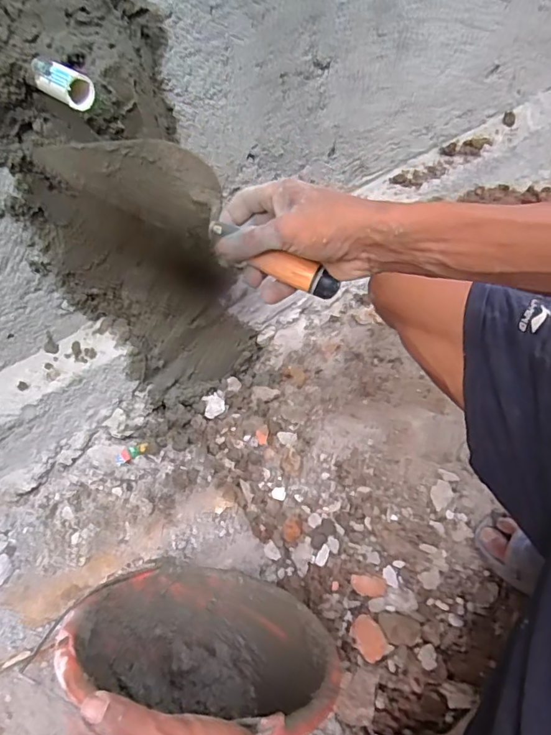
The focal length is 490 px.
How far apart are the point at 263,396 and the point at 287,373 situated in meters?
0.055

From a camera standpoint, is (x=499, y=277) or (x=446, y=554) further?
(x=446, y=554)

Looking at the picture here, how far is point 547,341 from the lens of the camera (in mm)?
489

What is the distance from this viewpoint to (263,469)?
2.429 ft

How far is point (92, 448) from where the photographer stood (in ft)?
2.265

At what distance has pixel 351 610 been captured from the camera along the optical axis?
628 millimetres

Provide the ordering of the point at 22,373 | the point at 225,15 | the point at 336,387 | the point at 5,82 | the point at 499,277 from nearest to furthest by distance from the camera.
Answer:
1. the point at 499,277
2. the point at 5,82
3. the point at 225,15
4. the point at 22,373
5. the point at 336,387

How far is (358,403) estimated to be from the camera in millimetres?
806

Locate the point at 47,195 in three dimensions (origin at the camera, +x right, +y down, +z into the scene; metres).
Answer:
(-0.239, -0.181, 0.519)

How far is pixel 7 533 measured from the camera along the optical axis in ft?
2.087

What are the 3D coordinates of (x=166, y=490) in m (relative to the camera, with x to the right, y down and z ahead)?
(-0.154, 0.173, 0.696)

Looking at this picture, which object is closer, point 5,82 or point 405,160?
point 5,82

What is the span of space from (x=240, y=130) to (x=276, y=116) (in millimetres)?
57

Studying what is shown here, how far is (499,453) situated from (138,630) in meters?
0.425

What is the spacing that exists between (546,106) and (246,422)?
34.52 inches

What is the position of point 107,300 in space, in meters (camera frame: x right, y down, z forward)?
(-0.216, -0.087, 0.637)

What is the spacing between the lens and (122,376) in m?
0.675

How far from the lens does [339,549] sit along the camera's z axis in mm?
665

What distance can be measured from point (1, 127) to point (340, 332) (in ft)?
1.800

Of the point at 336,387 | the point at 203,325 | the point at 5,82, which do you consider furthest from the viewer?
the point at 336,387

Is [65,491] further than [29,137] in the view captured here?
Yes

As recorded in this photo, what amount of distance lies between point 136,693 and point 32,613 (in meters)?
0.165

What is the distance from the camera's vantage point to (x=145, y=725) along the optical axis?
1.086 feet
